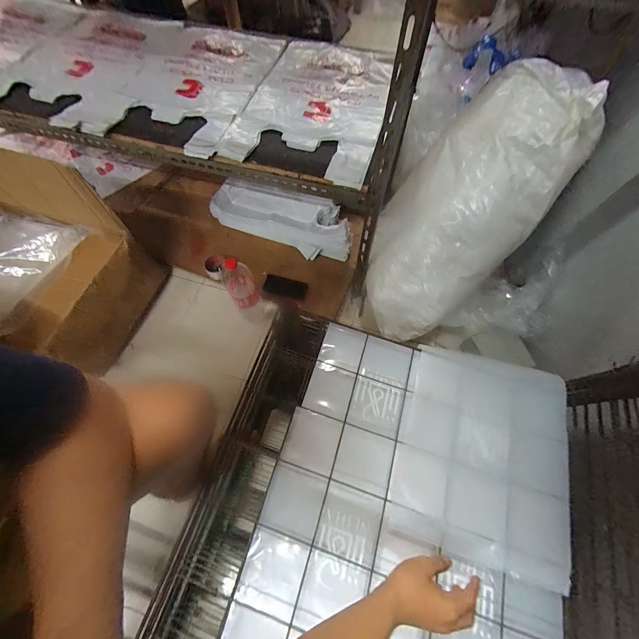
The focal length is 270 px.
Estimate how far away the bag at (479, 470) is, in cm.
51.3
